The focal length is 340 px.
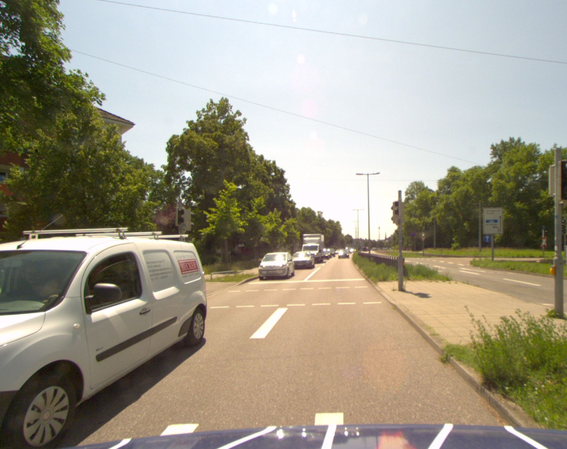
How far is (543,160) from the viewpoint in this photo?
64.8 metres

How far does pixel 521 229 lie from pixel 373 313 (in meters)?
77.2

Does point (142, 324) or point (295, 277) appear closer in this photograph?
point (142, 324)

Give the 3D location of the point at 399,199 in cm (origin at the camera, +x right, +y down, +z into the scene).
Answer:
(387, -83, 1097)

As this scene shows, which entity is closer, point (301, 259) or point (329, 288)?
point (329, 288)

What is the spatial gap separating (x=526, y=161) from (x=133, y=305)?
88.2 metres

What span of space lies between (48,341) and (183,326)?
2.42 m

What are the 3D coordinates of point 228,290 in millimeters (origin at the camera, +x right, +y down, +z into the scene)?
(-2281, 2902, 15405)

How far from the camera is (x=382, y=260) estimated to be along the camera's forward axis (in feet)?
69.3

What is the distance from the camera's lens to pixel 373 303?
31.5 ft

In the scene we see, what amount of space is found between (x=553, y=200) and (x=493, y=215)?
71.7ft

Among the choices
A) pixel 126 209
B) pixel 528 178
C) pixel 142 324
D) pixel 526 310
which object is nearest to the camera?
pixel 142 324

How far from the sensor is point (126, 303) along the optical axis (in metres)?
4.22

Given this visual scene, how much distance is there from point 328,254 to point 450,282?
36580 millimetres

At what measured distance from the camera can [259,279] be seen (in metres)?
20.1

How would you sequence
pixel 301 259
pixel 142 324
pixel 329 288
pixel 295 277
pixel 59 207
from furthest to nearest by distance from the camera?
pixel 301 259 > pixel 59 207 > pixel 295 277 > pixel 329 288 > pixel 142 324

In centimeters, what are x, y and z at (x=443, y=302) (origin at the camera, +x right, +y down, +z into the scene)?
(439, 212, 869)

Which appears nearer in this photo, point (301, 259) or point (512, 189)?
point (301, 259)

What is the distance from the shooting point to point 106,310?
3400 mm

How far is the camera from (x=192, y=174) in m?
34.2

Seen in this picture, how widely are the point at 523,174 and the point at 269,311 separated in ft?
261

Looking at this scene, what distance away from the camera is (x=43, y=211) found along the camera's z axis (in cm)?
2432

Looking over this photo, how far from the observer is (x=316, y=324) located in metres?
7.36
